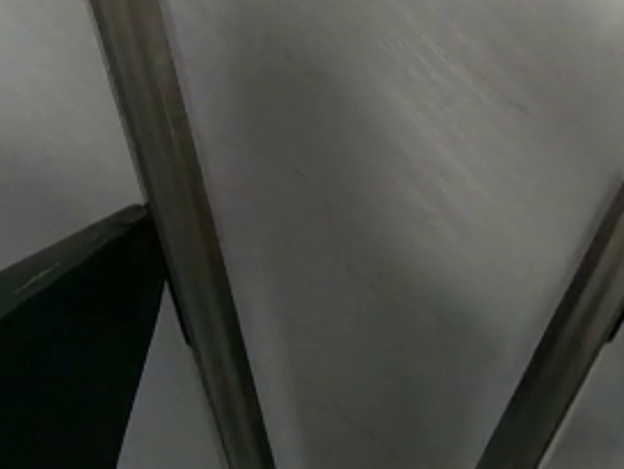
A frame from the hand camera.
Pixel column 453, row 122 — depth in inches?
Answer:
The depth is 5.5 inches.
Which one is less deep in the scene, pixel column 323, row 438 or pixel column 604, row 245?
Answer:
Pixel column 604, row 245.
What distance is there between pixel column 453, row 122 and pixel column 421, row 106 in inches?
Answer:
Approximately 0.2 inches.
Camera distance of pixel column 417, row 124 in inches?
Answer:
I'd say 5.5 inches.
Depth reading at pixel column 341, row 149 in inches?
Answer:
The camera is 5.7 inches from pixel column 341, row 149.
